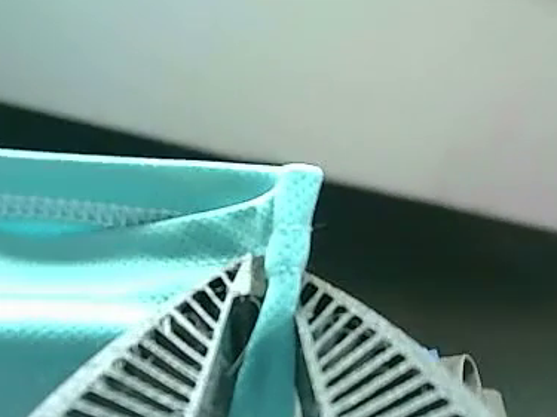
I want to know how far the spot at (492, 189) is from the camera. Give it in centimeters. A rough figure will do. 58 cm.
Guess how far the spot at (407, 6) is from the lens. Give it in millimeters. 448 mm.
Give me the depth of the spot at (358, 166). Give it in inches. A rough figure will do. 22 in.
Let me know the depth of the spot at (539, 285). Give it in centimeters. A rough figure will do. 54 cm.
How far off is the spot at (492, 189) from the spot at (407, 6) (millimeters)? 205 mm.
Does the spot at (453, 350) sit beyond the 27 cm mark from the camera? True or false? True.
